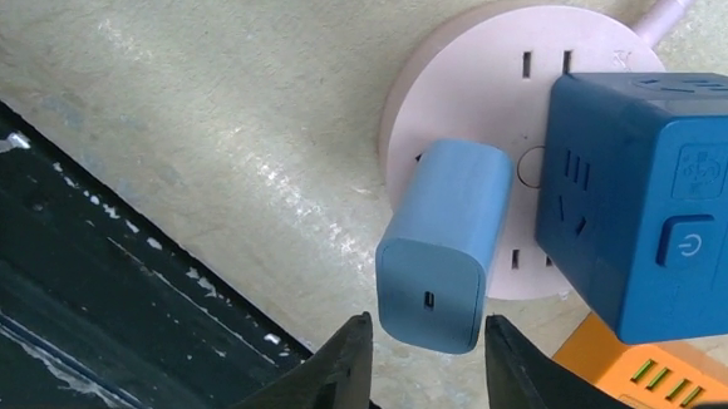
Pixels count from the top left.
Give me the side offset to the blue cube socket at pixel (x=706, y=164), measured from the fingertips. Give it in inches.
Right: 2.4 inches.
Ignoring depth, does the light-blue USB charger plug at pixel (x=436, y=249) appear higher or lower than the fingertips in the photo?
Higher.
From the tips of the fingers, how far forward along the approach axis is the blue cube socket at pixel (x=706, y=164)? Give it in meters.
0.012 meters.
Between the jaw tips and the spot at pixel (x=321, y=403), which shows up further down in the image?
The spot at pixel (x=321, y=403).
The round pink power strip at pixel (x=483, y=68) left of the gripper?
No.
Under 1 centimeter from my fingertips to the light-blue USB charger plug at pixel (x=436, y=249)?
No.
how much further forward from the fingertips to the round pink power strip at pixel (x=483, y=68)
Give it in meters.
0.066 meters.
